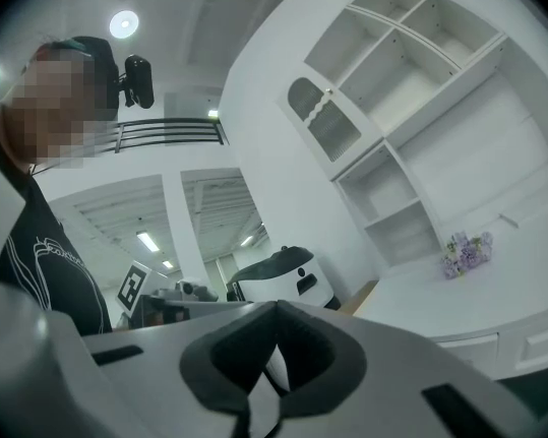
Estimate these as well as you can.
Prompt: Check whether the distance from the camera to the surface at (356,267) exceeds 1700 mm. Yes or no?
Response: No

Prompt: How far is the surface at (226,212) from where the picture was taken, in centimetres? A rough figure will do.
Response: About 366 cm

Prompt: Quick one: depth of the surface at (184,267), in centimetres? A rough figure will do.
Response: About 122 cm

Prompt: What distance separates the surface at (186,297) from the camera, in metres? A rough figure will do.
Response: About 0.19 m

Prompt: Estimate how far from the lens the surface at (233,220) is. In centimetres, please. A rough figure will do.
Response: About 422 cm

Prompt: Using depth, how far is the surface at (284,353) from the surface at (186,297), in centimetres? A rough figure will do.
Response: About 17 cm

